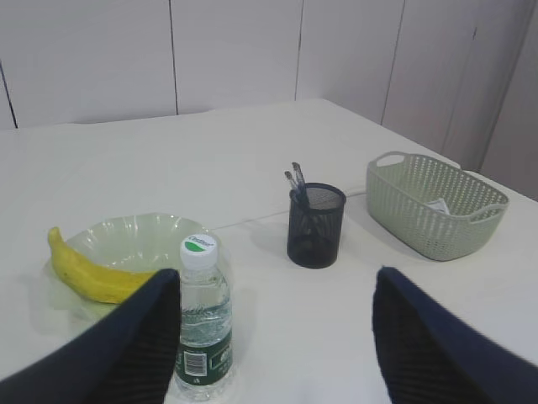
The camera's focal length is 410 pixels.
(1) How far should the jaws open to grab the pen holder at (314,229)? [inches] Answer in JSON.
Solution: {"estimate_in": 3}
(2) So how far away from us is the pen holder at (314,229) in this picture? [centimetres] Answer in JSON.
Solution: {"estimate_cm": 59}
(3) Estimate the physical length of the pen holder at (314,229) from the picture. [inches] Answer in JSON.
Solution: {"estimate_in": 5}
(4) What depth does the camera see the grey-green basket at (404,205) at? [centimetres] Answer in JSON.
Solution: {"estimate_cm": 66}
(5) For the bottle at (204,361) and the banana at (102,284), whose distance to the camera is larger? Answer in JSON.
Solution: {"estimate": "banana"}
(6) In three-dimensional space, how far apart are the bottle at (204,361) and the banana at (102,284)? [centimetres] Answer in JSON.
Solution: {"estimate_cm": 20}
